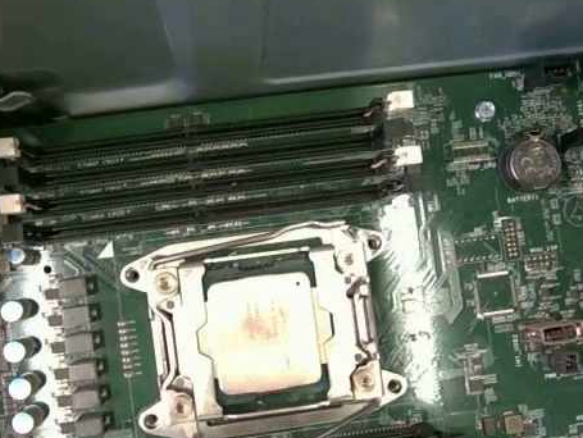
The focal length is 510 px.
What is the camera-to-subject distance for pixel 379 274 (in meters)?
0.200

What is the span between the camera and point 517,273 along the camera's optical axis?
0.207m

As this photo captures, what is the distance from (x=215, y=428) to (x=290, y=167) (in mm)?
104

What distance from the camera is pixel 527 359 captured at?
203 millimetres

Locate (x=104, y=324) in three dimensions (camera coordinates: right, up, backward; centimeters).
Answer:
(-7.1, -4.0, -18.5)

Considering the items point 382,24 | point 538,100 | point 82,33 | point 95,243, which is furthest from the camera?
point 538,100

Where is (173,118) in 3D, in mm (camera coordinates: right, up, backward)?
(-46, 39, -197)

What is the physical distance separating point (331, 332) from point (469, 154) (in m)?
0.090

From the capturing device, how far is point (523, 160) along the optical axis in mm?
206

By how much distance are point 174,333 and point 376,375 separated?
0.254 ft

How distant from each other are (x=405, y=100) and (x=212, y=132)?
2.86 inches

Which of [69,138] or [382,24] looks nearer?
[382,24]

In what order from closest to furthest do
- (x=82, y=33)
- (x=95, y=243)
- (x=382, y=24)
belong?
1. (x=82, y=33)
2. (x=382, y=24)
3. (x=95, y=243)

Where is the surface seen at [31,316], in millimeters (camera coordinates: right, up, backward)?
(-99, -37, -182)

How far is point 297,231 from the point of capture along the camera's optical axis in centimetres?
19.6

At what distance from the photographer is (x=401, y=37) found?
7.00 inches

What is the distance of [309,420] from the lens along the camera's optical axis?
0.188m

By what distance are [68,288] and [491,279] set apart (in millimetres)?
163

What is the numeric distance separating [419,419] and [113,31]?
0.569 feet

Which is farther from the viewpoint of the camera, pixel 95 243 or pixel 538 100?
pixel 538 100

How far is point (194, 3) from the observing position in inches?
5.42

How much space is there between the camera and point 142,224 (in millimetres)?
190

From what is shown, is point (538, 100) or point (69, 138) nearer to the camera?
point (69, 138)
